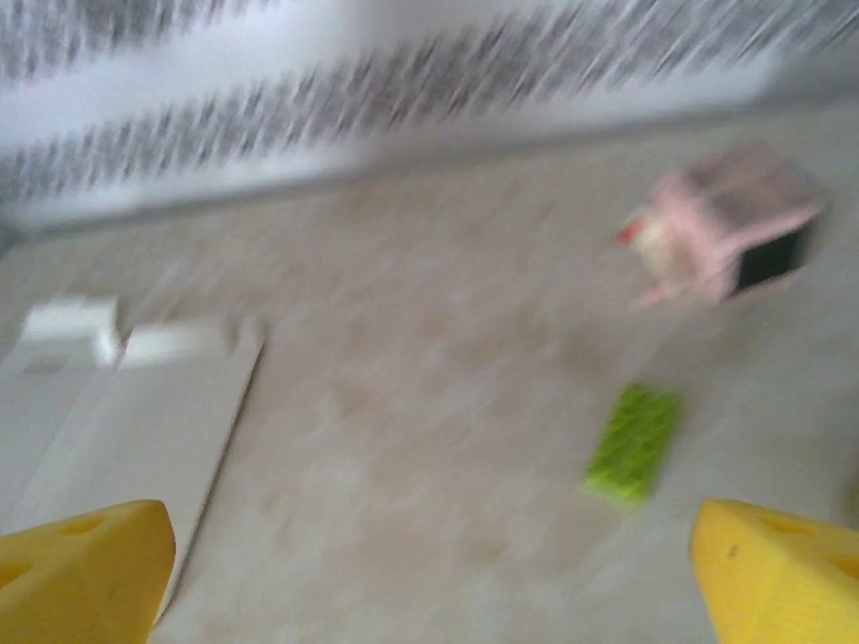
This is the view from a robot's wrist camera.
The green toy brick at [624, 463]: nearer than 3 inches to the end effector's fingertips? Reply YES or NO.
NO

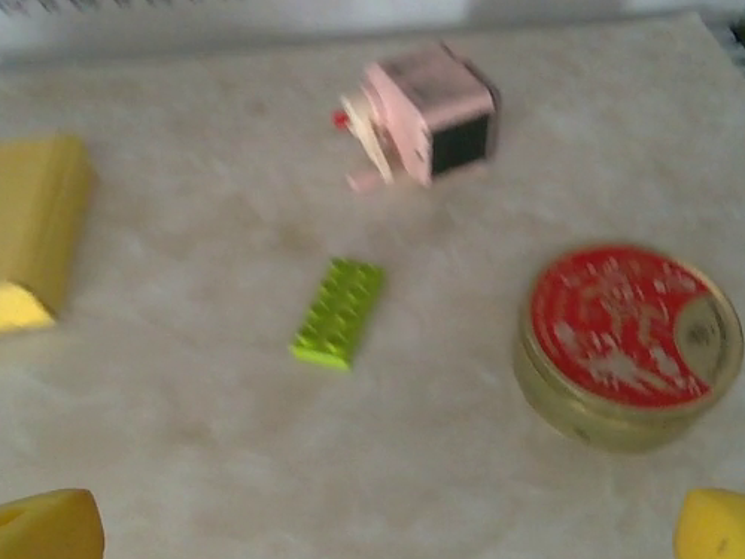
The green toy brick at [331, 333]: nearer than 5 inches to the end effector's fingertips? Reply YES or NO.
NO

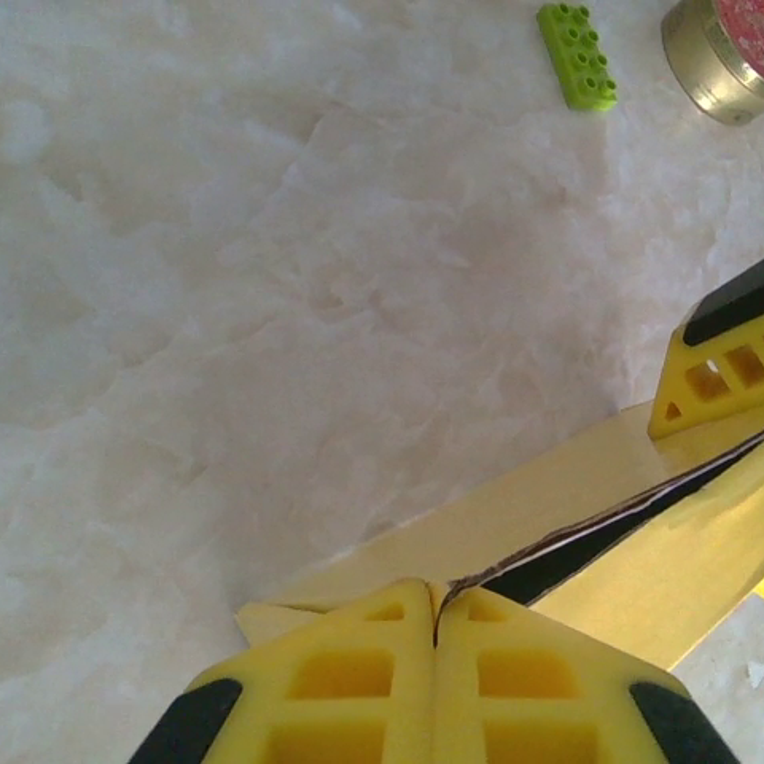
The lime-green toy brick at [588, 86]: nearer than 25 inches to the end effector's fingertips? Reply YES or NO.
YES

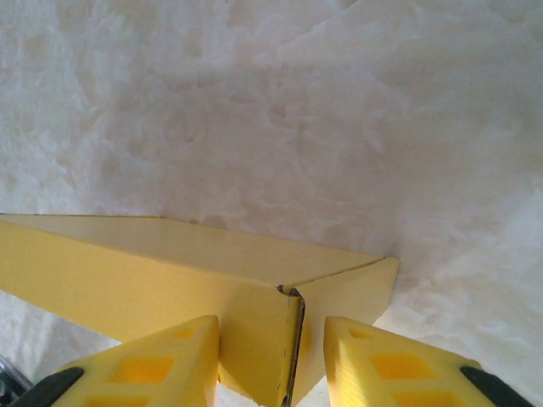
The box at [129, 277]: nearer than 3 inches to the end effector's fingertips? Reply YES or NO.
YES

